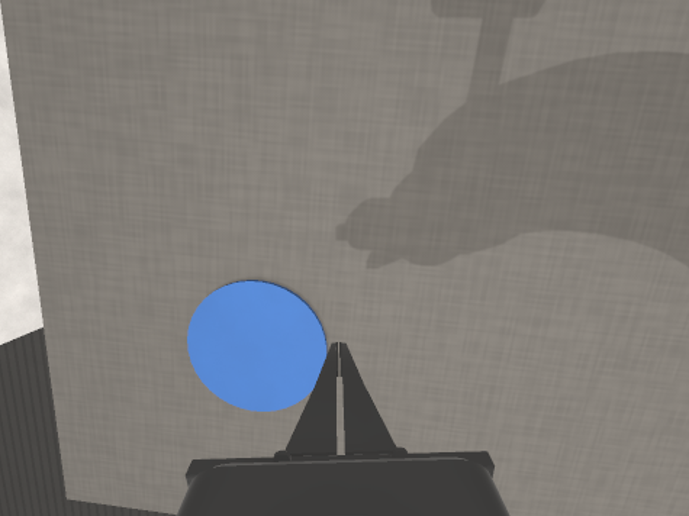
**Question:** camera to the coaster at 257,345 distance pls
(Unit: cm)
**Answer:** 23.1

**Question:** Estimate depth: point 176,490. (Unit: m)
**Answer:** 0.267

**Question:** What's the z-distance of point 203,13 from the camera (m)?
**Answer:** 0.194

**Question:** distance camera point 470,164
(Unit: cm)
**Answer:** 20.1

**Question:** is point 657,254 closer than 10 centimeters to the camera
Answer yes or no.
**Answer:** No

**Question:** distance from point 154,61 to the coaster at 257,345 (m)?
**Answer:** 0.196

